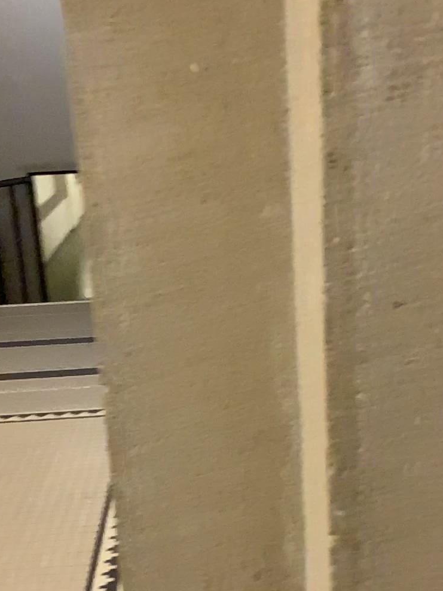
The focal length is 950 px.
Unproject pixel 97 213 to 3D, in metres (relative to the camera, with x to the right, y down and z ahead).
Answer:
(-0.11, -0.07, 0.83)

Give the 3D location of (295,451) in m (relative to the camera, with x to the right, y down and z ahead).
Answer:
(0.07, 0.14, 0.87)

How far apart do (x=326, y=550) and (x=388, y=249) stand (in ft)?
0.97

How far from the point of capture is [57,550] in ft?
10.3

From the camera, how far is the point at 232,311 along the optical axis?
856 millimetres

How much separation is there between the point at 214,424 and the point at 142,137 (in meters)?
0.27

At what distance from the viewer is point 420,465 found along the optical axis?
703mm

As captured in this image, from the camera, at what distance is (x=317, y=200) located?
714 mm

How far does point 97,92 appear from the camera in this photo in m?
0.80

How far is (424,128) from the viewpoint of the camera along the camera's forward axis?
2.11 feet

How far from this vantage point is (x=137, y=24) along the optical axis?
0.79m

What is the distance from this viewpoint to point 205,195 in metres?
0.83

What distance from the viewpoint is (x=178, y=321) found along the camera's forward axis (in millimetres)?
856

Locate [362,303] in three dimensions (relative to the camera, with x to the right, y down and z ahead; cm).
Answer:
(10, 1, 67)

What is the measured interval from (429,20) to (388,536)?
1.23 feet
